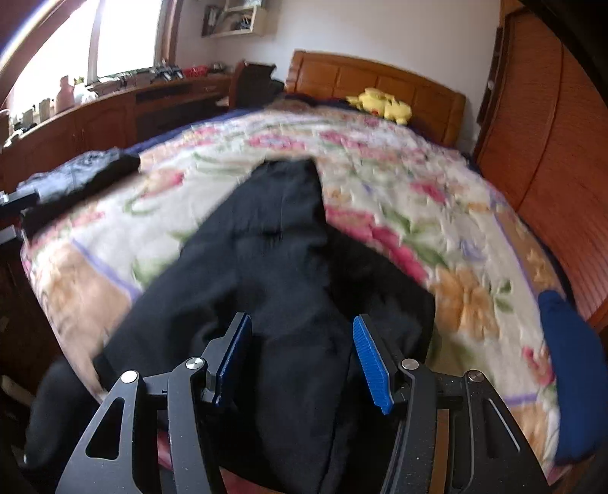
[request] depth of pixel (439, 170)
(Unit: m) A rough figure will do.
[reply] Approx. 0.82 metres
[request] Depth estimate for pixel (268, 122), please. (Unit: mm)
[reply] Approx. 1090 millimetres
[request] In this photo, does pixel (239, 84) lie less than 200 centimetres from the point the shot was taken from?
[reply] Yes
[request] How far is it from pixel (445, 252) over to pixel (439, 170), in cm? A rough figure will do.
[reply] Approx. 66 centimetres
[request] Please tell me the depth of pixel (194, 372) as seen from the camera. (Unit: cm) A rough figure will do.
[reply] Approx. 6 centimetres
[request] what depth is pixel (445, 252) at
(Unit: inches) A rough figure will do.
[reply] Approx. 15 inches
